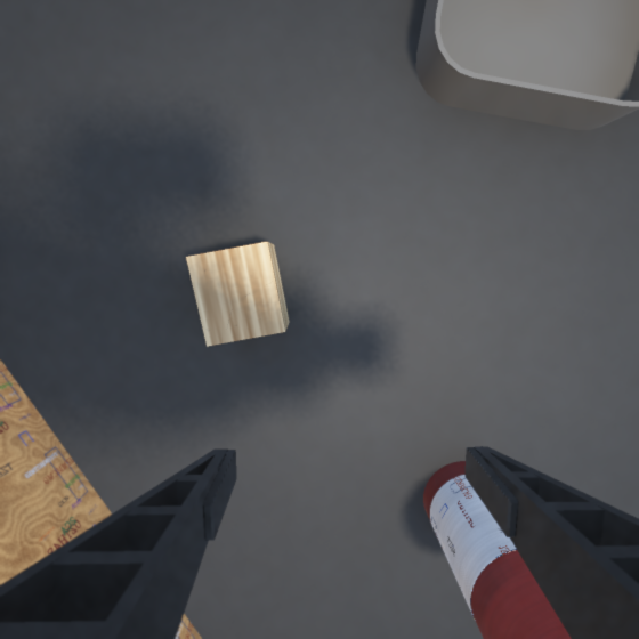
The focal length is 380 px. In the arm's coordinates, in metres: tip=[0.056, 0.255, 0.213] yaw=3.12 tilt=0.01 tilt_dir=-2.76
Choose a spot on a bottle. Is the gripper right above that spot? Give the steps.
Bottle: pixel (486, 563)
Going straight down, the gripper lands at: (331, 361)
Gap right in the picture ≈ 0.066 m
Gap up in the picture ≈ -0.074 m
Picture right, in the arm's axes = (cos(yaw), sin(yaw)) = (cos(3.12), sin(3.12)) = (-1.000, 0.022)
Picture up, in the arm's axes = (-sin(yaw), cos(yaw)) = (-0.022, -1.000)
Move = gap right × picture right + gap up × picture up = 0.066 × (-1.000, 0.022) + (-0.074) × (-0.022, -1.000) = (-0.064, 0.075) m
New position = tip + move = (0.056, 0.255) + (-0.064, 0.075) = (-0.008, 0.330) m
Length of the move = √((-0.064)² + 0.075²) = 0.099 m
Lined up (within 0.02 m)? 0.099 ≥ 0.02, so no
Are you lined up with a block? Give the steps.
Block: pixel (239, 293)
Going straight down, the gripper lands at: (331, 361)
Gap right in the picture ≈ -0.049 m
Gap up in the picture ≈ 0.045 m
Picture right, in the arm's axes = (cos(yaw), sin(yaw)) = (cos(3.12), sin(3.12)) = (-1.000, 0.022)
Picture up, in the arm's axes = (-sin(yaw), cos(yaw)) = (-0.022, -1.000)
Move = gap right × picture right + gap up × picture up = -0.049 × (-1.000, 0.022) + 0.045 × (-0.022, -1.000) = (0.048, -0.046) m
New position = tip + move = (0.056, 0.255) + (0.048, -0.046) = (0.104, 0.209) m
Length of the move = √(0.048² + (-0.046)²) = 0.066 m
Lined up (within 0.02 m)? 0.066 ≥ 0.02, so no
